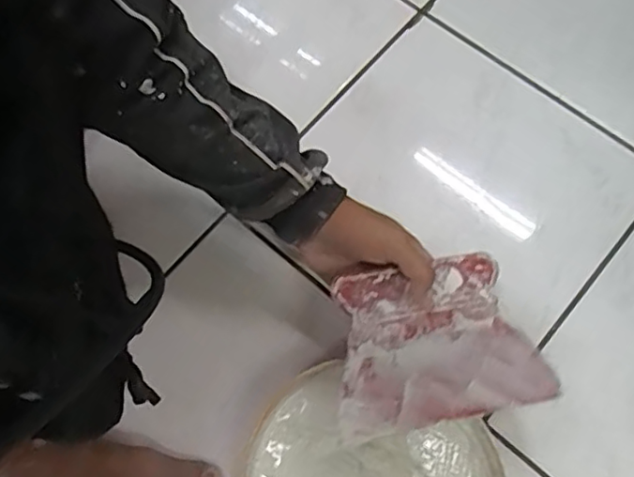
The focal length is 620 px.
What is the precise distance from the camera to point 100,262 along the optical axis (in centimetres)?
37.3

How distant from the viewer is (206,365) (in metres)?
0.556

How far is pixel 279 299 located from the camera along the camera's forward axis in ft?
1.862

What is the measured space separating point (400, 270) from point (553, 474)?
0.718 feet

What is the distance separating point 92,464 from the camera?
48.2cm

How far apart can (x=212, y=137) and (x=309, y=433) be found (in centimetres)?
24.9

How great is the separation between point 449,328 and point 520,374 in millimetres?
63

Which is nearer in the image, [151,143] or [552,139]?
[151,143]

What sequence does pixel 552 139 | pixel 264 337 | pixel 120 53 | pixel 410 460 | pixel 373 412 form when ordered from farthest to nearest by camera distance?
pixel 552 139, pixel 264 337, pixel 410 460, pixel 373 412, pixel 120 53

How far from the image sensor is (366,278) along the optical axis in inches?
18.82

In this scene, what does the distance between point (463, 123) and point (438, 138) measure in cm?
3.0

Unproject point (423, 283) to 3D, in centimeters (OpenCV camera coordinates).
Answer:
(8.1, 3.4, 47.0)

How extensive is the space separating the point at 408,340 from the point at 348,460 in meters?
0.115

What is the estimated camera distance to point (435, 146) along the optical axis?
63.1 cm

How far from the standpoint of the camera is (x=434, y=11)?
0.674 m

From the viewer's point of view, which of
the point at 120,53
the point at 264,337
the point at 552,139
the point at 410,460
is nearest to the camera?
the point at 120,53

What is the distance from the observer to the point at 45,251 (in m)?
0.347

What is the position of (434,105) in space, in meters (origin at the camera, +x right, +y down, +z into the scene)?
(0.122, -0.138, 0.640)

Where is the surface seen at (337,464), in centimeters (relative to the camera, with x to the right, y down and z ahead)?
(1.6, 18.2, 49.6)

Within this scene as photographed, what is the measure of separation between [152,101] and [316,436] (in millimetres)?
289

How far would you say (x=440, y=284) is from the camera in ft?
1.601

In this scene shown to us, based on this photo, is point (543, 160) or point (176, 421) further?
point (543, 160)

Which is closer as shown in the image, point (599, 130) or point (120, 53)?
point (120, 53)
